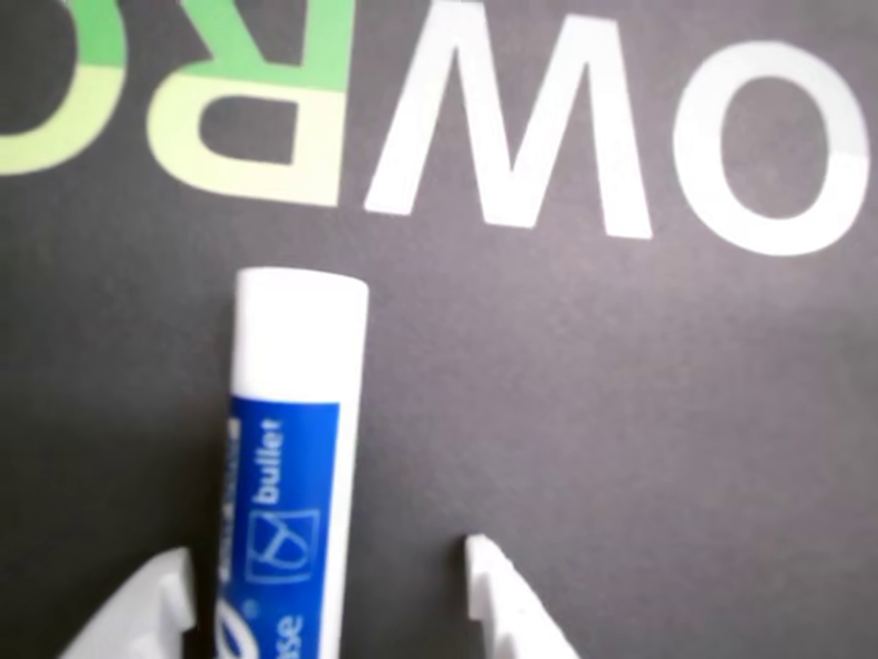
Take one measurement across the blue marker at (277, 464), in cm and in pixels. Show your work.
True size ≈ 1.7 cm
Edges: (227, 461), (353, 470)
Size in pixels = √((353 - 227)² + (470 - 461)²) = 126 px
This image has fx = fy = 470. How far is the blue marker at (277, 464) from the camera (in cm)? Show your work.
Distance = focal length × true size / size in pixels = 470 × 1.7 / 126 = 6.3 cm
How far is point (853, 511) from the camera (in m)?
0.089
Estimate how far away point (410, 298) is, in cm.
8.5
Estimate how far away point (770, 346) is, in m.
0.088
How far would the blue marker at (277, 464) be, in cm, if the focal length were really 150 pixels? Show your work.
Distance = focal length × true size / size in pixels = 150 × 1.7 / 126 = 2.0 cm
